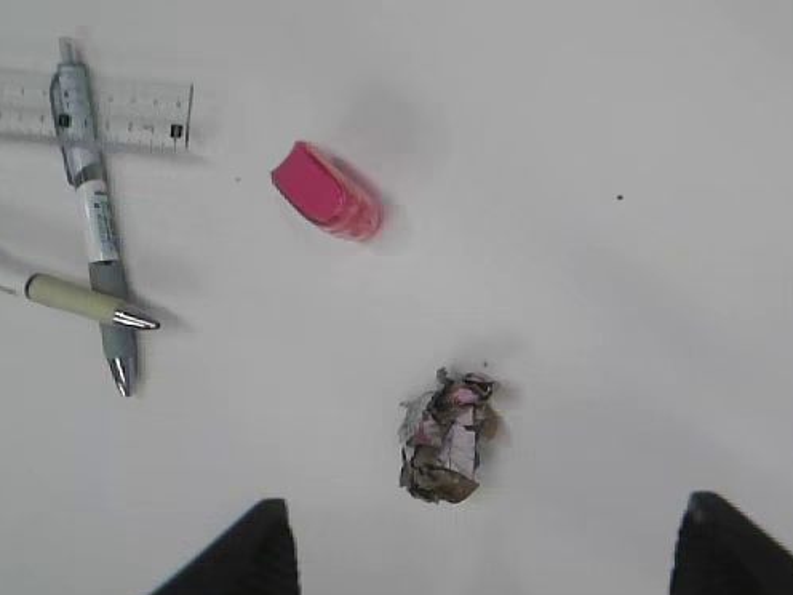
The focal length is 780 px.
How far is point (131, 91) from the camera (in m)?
0.324
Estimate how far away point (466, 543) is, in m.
0.308
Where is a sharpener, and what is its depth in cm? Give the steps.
Location: (328, 191)
Edges: (285, 159), (380, 232)
Apparent size = √((380 - 285)² + (232 - 159)²) = 120 px
True size ≈ 4.5 cm
Depth = focal length × true size / apparent size = 780 × 4.5 / 120 = 29.2 cm
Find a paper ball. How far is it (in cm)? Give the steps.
Location: (445, 437)
Edges: (447, 503), (452, 369)
Apparent size = √((452 - 447)² + (503 - 369)²) = 134 px
True size ≈ 5.2 cm
Depth = focal length × true size / apparent size = 780 × 5.2 / 134 = 30.3 cm
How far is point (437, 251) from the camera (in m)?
0.306
